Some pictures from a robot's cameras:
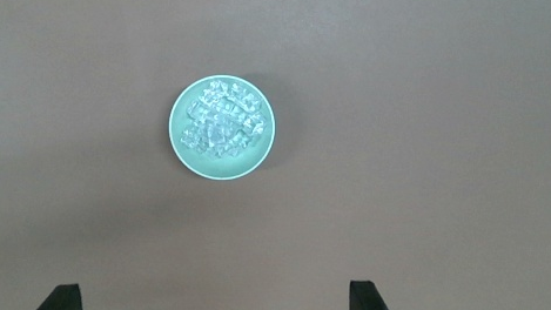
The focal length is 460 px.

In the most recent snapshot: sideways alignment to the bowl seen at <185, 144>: left: 6 cm
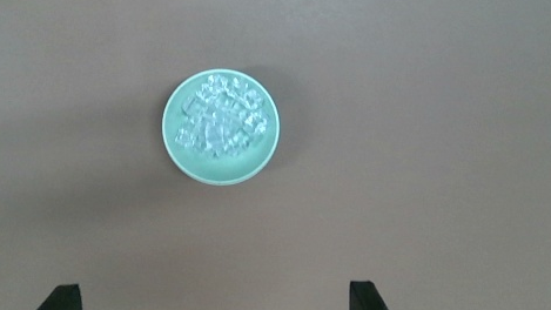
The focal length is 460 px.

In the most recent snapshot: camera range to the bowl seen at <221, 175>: 54 cm
